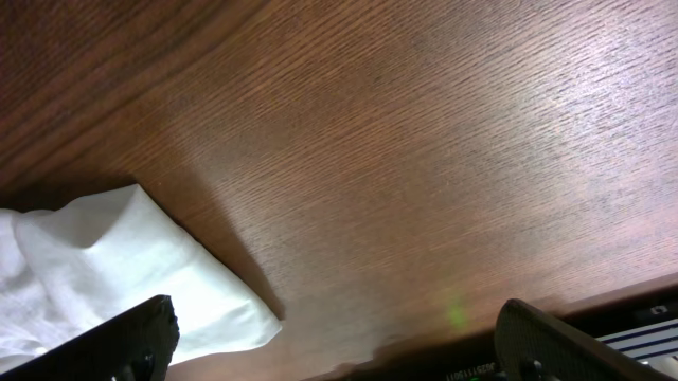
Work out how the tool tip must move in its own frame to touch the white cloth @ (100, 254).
Left 6.2 in / down 2.5 in / forward 4.5 in
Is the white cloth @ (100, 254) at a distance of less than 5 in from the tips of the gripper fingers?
No
